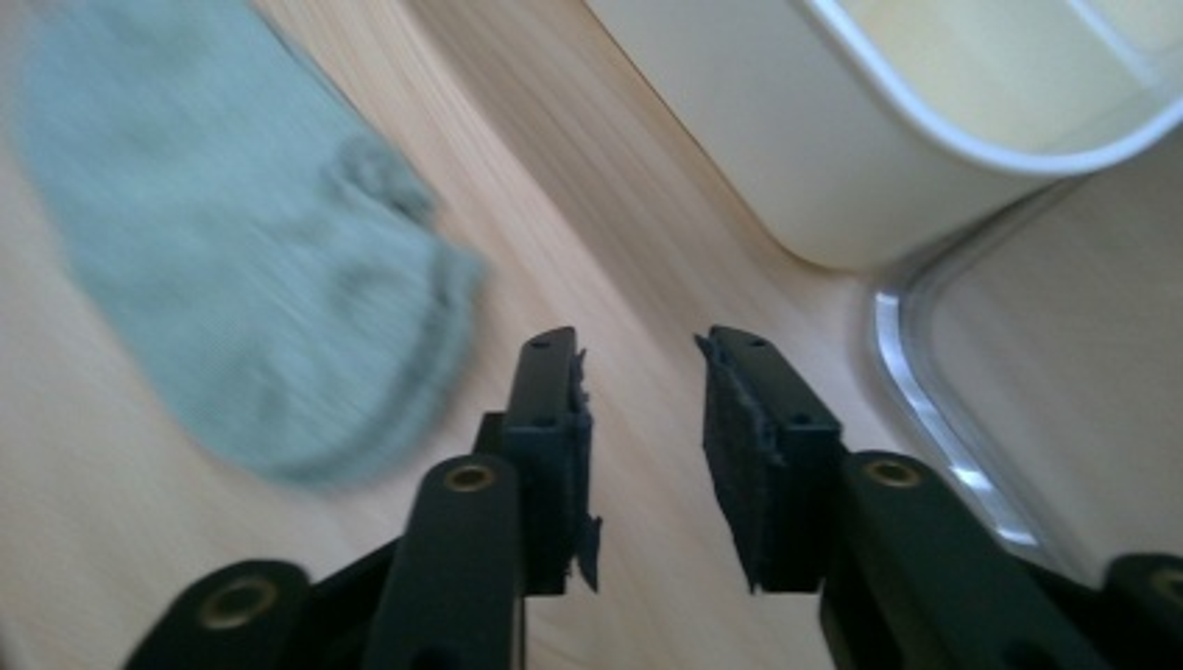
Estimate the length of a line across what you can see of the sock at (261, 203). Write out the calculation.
True span ≈ 8.7 cm
Edge pixels: (108, 316), (369, 125)
Span in the image = √((369 − 108)² + (316 − 125)²) = 323 px
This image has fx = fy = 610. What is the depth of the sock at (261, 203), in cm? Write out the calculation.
Distance = focal length × true span ÷ span in the image = 610 × 8.7 ÷ 323 = 16.4 cm
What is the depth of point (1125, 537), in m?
0.154
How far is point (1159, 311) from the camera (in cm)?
16.4
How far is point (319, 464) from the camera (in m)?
0.156
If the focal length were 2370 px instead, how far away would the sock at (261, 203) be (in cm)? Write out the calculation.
Distance = focal length × true span ÷ span in the image = 2370 × 8.7 ÷ 323 = 63.8 cm
